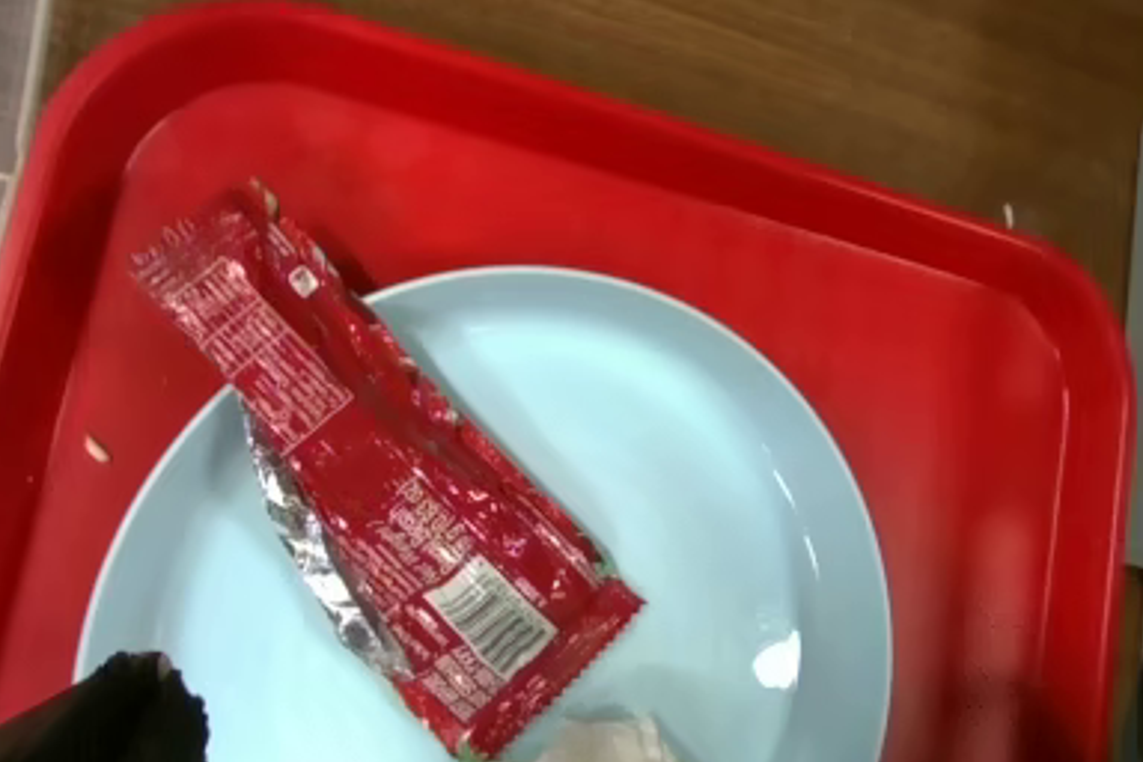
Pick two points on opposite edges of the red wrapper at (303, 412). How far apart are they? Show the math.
True span ≈ 13.0 cm
Opposite edges: (151, 248), (560, 689)
Apparent span = √((560 - 151)² + (689 - 248)²) = 601 px
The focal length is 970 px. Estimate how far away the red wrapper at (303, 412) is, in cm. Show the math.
Distance from the camera = focal length × true span / apparent span = 970 × 13.0 / 601 = 21.0 cm
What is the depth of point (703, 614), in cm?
25.5
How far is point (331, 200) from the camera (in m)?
0.230
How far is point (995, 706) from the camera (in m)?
0.289
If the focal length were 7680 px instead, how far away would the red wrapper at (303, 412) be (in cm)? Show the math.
Distance from the camera = focal length × true span / apparent span = 7680 × 13.0 / 601 = 166.1 cm
